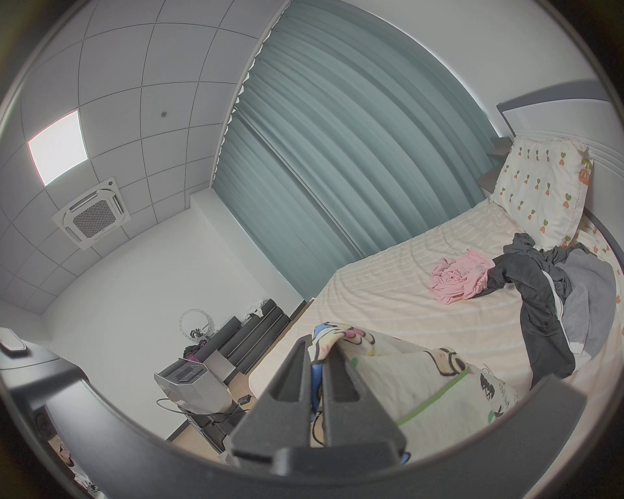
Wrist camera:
Find the depth of the spot at pixel (229, 345).
around 7.0ft
Depth reading at the spot at pixel (342, 169)?
around 5.0ft
please estimate depth for the spot at pixel (260, 274)
around 9.5ft
I need to know which is nearer the camera, the spot at pixel (356, 121) or the spot at pixel (316, 129).
the spot at pixel (356, 121)
What's the range from the camera to the spot at pixel (268, 119)?
around 5.2ft
